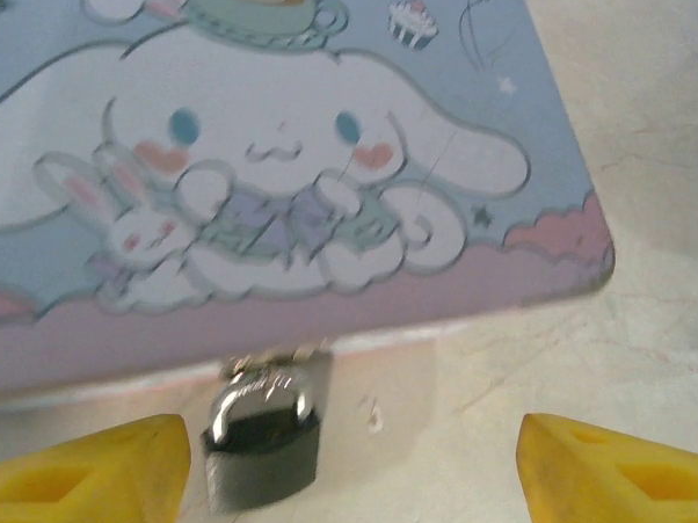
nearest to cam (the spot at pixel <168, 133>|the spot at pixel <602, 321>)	The spot at pixel <168, 133>.
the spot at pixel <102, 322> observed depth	72 mm.
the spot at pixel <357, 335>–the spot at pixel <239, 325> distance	22 mm.
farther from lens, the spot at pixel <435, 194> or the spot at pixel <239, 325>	The spot at pixel <435, 194>.
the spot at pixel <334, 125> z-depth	100 mm.
